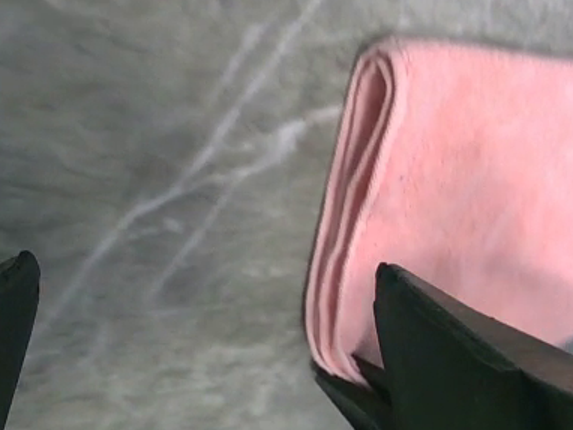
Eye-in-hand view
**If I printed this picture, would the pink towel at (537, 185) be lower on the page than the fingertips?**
no

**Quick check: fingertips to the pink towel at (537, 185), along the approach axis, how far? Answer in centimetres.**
12.6

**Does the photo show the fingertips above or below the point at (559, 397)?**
above

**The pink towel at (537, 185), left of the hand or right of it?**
right

